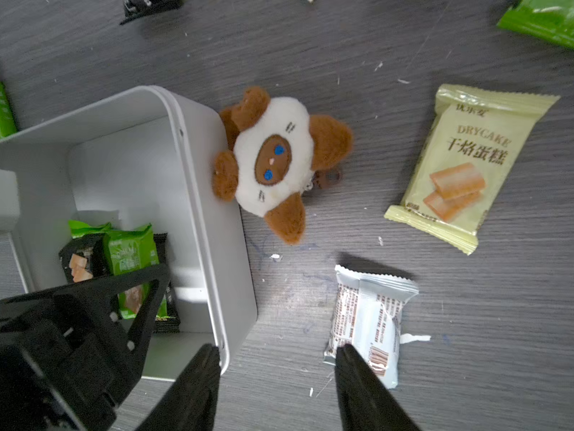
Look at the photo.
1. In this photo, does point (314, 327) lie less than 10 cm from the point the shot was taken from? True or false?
false
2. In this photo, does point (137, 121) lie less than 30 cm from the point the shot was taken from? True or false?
true
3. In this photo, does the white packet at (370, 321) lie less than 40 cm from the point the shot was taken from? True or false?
true
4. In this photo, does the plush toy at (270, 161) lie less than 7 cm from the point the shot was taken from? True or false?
false
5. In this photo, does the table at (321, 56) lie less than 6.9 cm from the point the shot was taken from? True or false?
false
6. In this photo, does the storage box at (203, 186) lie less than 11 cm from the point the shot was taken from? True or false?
false
